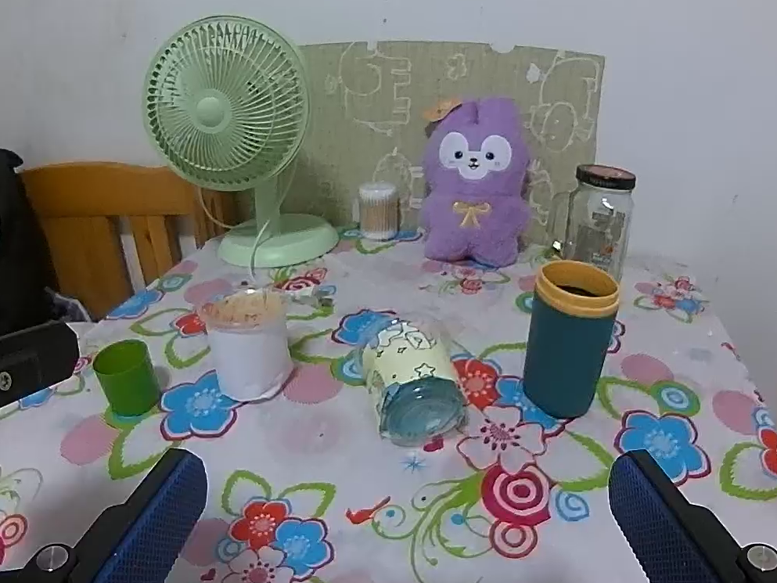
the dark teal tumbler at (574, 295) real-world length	119 mm.
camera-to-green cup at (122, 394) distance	337 mm.
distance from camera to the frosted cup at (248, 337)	343 mm.
